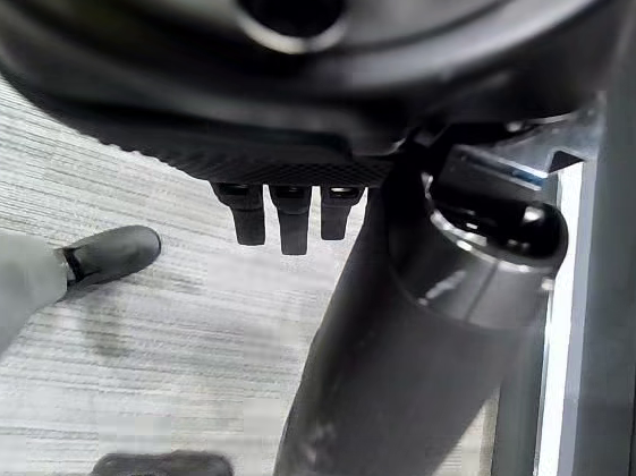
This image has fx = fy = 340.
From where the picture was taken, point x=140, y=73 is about 5.0cm away.
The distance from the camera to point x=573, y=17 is 4.5cm.
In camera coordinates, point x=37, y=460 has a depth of 45.8cm.
